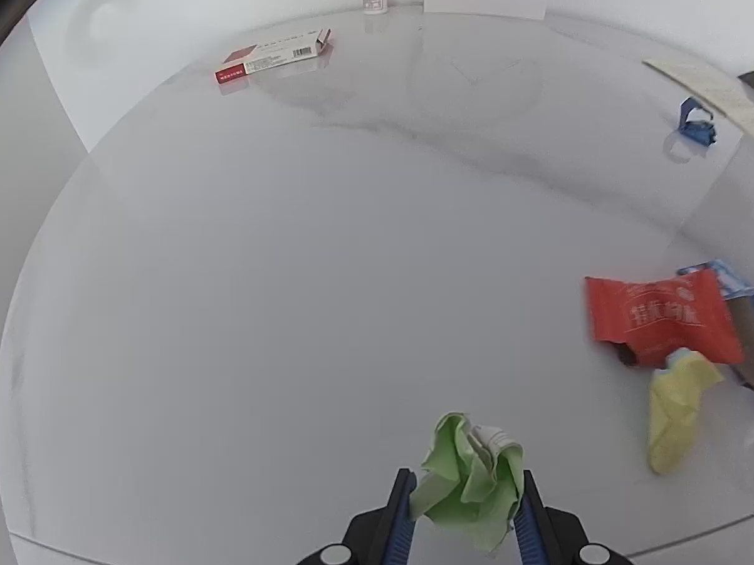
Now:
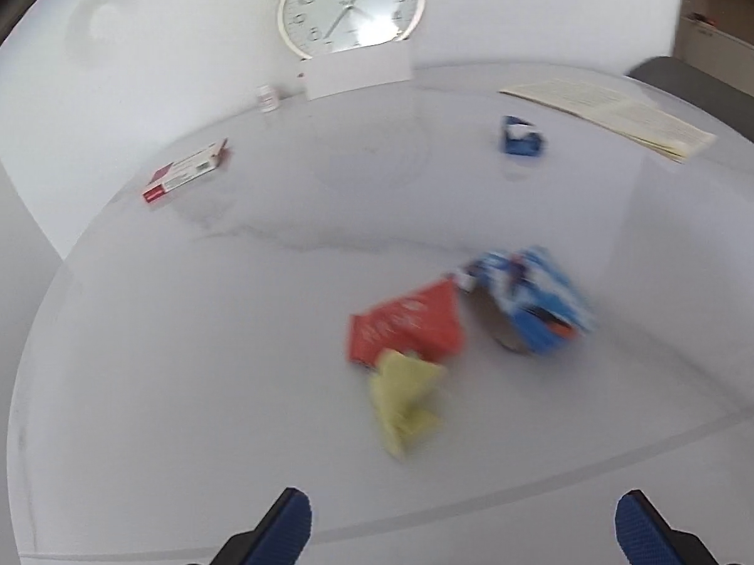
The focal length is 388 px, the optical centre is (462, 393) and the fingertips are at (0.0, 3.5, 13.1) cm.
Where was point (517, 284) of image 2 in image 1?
out of view
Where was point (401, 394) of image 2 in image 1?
[697, 404]
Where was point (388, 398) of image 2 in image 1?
[689, 405]
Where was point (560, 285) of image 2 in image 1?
out of view
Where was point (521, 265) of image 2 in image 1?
out of view
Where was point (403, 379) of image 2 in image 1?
[703, 388]
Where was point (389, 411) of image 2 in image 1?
[684, 421]
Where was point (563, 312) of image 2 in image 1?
out of view
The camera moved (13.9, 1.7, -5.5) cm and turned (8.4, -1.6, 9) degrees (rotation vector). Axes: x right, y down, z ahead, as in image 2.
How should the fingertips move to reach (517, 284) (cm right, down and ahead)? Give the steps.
Match in image 1: out of view, so can't triangulate
Depth by eye ≈ 21.4 cm
Right of the camera ≈ 3.2 cm
Down from the camera ≈ -6.2 cm
From the fingertips = (right, down, depth) - fingertips = (3.2, -6.2, 21.4) - (0.0, 3.5, 13.1) = (3.2, -9.7, 8.3) cm
Between the fingers? no
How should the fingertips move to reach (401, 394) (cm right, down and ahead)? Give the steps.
Match in image 1: (697, 404)
Lens distortion: too large to triangulate
Depth by eye ≈ 19.5 cm
Right of the camera = (x - centre x) × depth / focal length = (401 - 462) × 19.5 / 388 = -3.1 cm
Down from the camera = (y - centre y) × depth / focal length = (394 - 393) × 19.5 / 388 = 0.1 cm
From the fingertips = (right, down, depth) - fingertips = (-3.1, 0.1, 19.5) - (0.0, 3.5, 13.1) = (-3.1, -3.4, 6.4) cm
Between the fingers? no
